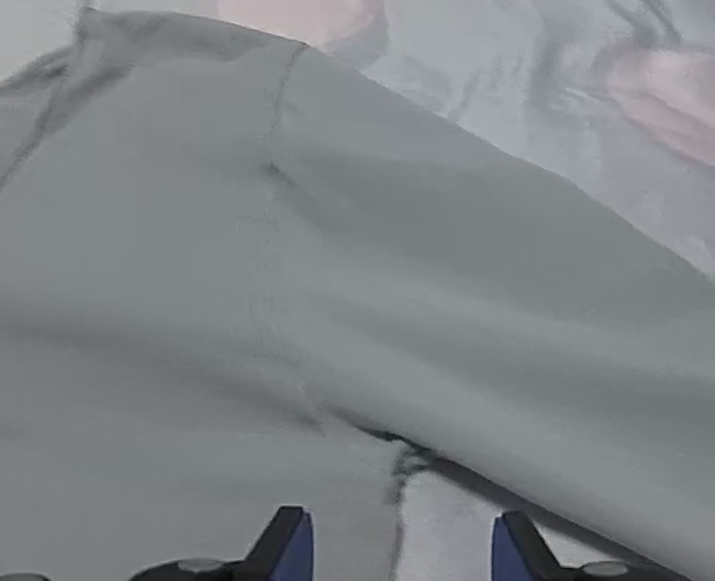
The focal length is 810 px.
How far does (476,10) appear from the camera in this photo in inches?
13.68

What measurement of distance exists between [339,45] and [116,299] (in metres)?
0.147

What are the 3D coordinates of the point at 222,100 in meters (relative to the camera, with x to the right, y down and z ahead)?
(-0.050, -0.070, 0.298)

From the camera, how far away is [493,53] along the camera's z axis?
1.093ft

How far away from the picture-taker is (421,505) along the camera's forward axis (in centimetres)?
23.5

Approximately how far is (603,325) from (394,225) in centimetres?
7.7

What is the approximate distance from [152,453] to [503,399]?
109mm

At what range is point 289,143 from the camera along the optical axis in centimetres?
28.6

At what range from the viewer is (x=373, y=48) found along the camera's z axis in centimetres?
33.4

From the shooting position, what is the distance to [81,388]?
9.63 inches

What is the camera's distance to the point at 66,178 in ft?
0.938

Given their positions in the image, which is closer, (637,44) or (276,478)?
(276,478)

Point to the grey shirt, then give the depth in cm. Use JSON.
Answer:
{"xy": [35, 343], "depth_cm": 25.2}

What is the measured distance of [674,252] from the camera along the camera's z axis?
11.15 inches

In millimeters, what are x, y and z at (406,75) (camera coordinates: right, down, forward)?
(19, -87, 326)

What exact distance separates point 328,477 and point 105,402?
7.2 cm

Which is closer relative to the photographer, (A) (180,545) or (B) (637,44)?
(A) (180,545)
